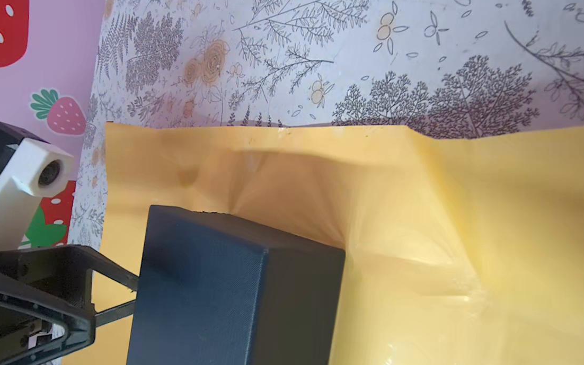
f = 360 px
[request] Tell me the distance from the viewpoint to the surface at <579, 59>.
[reply] 16.4 centimeters
[request] what is distance between the surface at <360, 89> and the surface at <299, 271>
[reply] 12.2 centimeters
[request] I want the depth gap: how far behind the surface at <238, 359> is the surface at <74, 45>?
[reply] 47.6 centimeters
[request] What's the depth of the surface at <360, 89> in this frame?
[reply] 24.3 centimeters
[request] Does the surface at <299, 271> lie farther from the camera than the surface at <144, 46>? Return a boolean.
[reply] False
[request] What's the spatial distance between the surface at <74, 45> and the surface at <238, 359>?
[reply] 68.2 centimeters
